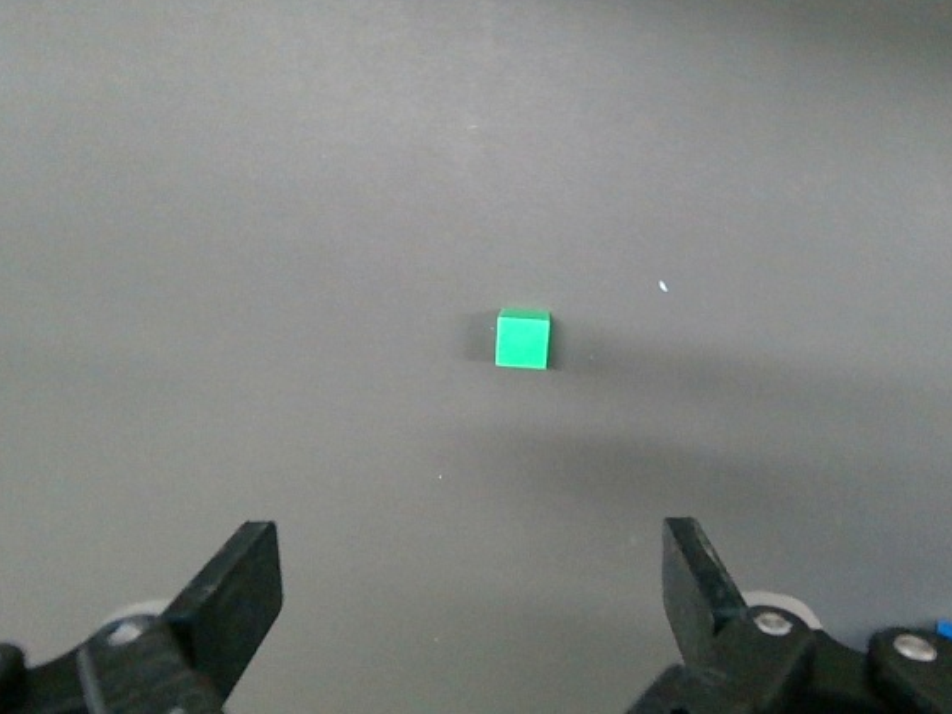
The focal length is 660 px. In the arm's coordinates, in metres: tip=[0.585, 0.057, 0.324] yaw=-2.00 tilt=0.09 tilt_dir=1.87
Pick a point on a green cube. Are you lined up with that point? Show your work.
Green cube: pixel (521, 348)
Where the gripper would land: (528, 340)
Offset right in the picture ≈ -0.005 m
Offset up in the picture ≈ -0.006 m
Picture right, in the arm's axes = (cos(yaw), sin(yaw)) = (cos(-2.00), sin(-2.00)) = (-0.416, -0.909)
Picture up, in the arm's axes = (-sin(yaw), cos(yaw)) = (0.909, -0.416)
Move = offset right × picture right + offset up × picture up = -0.005 × (-0.416, -0.909) + (-0.006) × (0.909, -0.416) = (-0.003, 0.007) m
Target = tip + move = (0.585, 0.057) + (-0.003, 0.007) = (0.582, 0.064) m
Length of the move = √((-0.003)² + 0.007²) = 0.008 m
Lined up (within 0.02 m)? 0.008 < 0.02, so yes
